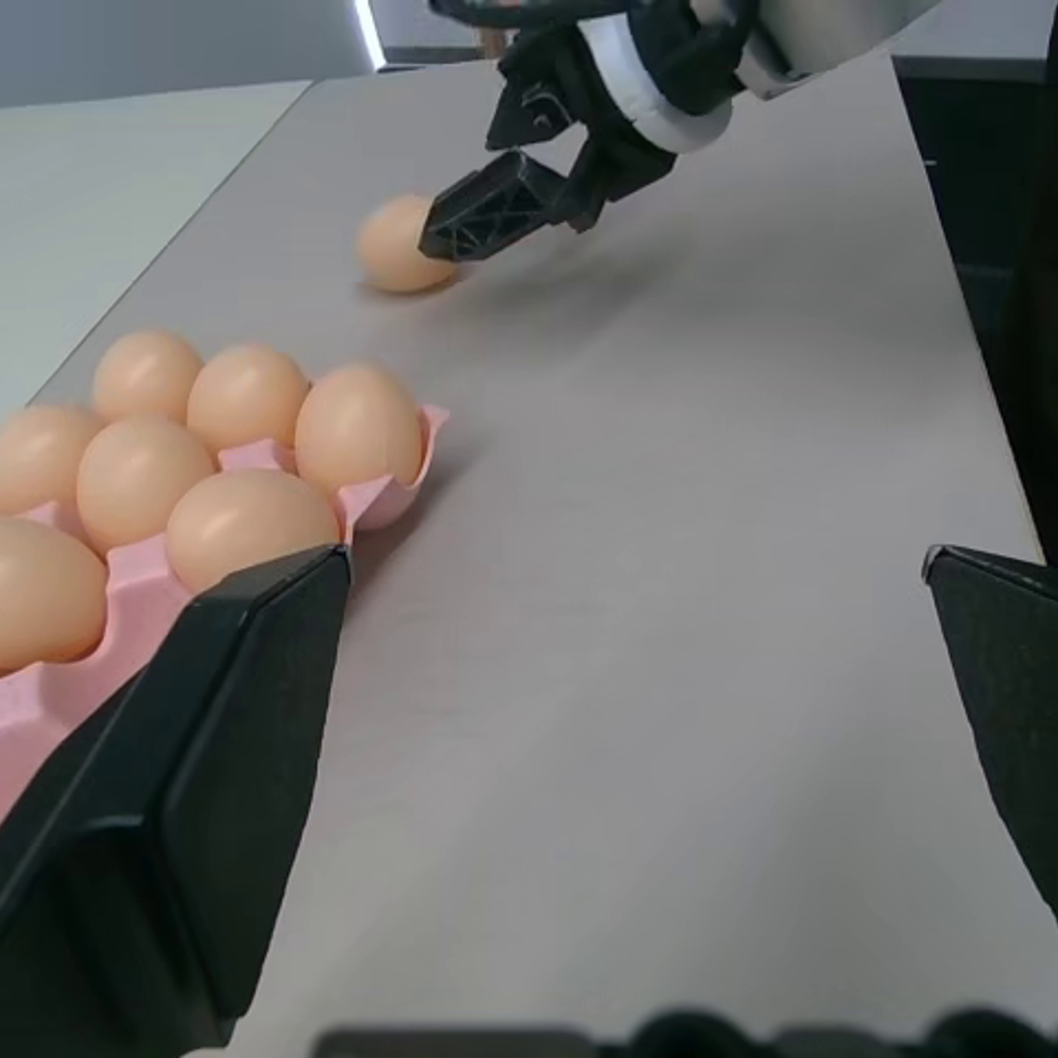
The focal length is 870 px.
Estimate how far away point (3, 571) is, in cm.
22.1
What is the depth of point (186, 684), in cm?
6.8
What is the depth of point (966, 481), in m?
0.260
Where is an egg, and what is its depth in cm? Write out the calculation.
Position in the image: (142, 461)
Edges: (87, 533), (179, 425)
Apparent size = √((179 - 87)² + (533 - 425)²) = 142 px
Actual size ≈ 4.1 cm
Distance from the camera = focal length × actual size / apparent size = 870 × 4.1 / 142 = 25.1 cm
